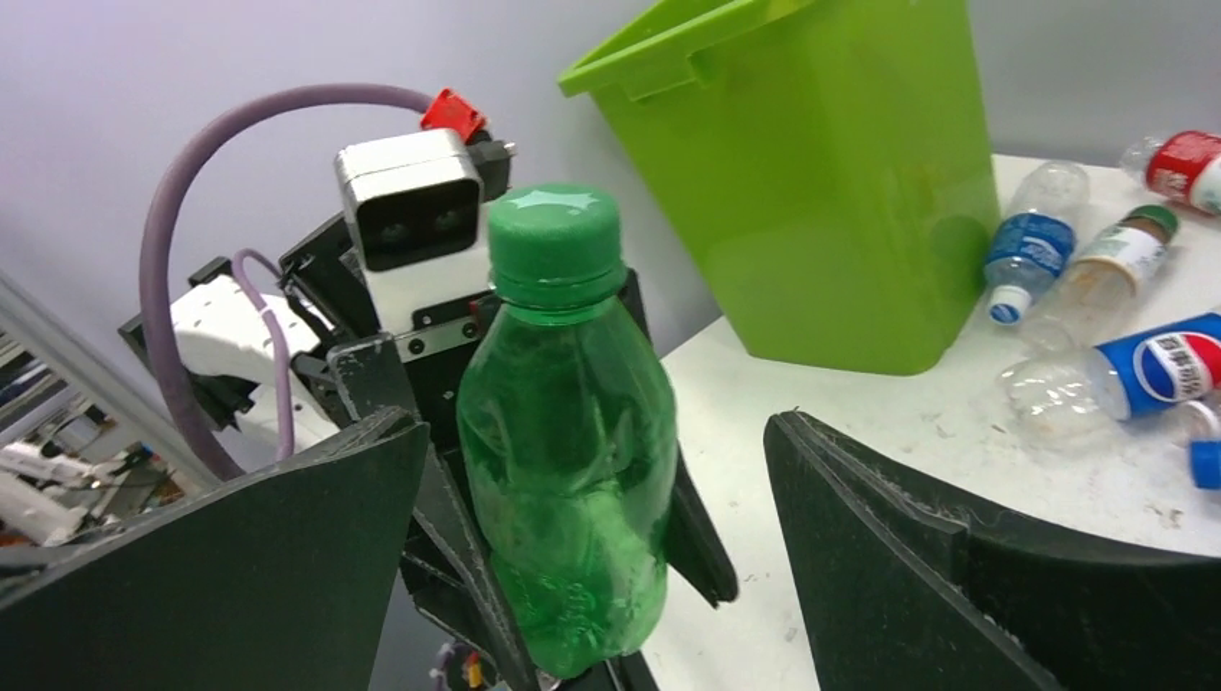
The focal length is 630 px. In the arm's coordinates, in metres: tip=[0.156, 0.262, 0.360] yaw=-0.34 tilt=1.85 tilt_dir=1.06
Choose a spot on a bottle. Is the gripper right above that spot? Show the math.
Bottle: at (566, 396)
Where the gripper would land: (603, 434)
Offset right in the picture ≈ -0.004 m
Offset up in the picture ≈ 0.004 m
Picture right, in the arm's axes = (cos(yaw), sin(yaw)) = (cos(-0.34), sin(-0.34)) = (0.943, -0.333)
Picture up, in the arm's axes = (-sin(yaw), cos(yaw)) = (0.333, 0.943)
Move = offset right · picture right + offset up · picture up = -0.004 · (0.943, -0.333) + 0.004 · (0.333, 0.943) = (-0.002, 0.005) m
New position = tip + move = (0.156, 0.262) + (-0.002, 0.005) = (0.154, 0.267) m
Distance to move = √((-0.002)² + 0.005²) = 0.005 m
Lined up (within 0.02 m)? 0.005 < 0.02, so yes
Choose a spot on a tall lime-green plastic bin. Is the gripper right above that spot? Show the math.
Tall lime-green plastic bin: at (791, 107)
Where the gripper would land: (603, 434)
Offset right in the picture ≈ 0.126 m
Offset up in the picture ≈ 0.364 m
Picture right, in the arm's axes = (cos(yaw), sin(yaw)) = (cos(-0.34), sin(-0.34)) = (0.943, -0.333)
Picture up, in the arm's axes = (-sin(yaw), cos(yaw)) = (0.333, 0.943)
Move = offset right · picture right + offset up · picture up = 0.126 · (0.943, -0.333) + 0.364 · (0.333, 0.943) = (0.240, 0.301) m
New position = tip + move = (0.156, 0.262) + (0.240, 0.301) = (0.396, 0.563) m
Distance to move = √(0.240² + 0.301²) = 0.385 m
Lined up (within 0.02 m)? 0.385 ≥ 0.02, so no
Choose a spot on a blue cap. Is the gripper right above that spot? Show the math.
Blue cap: at (1205, 449)
Where the gripper would land: (603, 434)
Offset right in the picture ≈ 0.246 m
Offset up in the picture ≈ 0.170 m, ignoring height (the point only appears below the landing spot because of the viewpoint)
Picture right, in the arm's axes = (cos(yaw), sin(yaw)) = (cos(-0.34), sin(-0.34)) = (0.943, -0.333)
Picture up, in the arm's axes = (-sin(yaw), cos(yaw)) = (0.333, 0.943)
Move = offset right · picture right + offset up · picture up = 0.246 · (0.943, -0.333) + 0.170 · (0.333, 0.943) = (0.289, 0.078) m
New position = tip + move = (0.156, 0.262) + (0.289, 0.078) = (0.445, 0.340) m
Distance to move = √(0.289² + 0.078²) = 0.299 m
Lined up (within 0.02 m)? 0.299 ≥ 0.02, so no
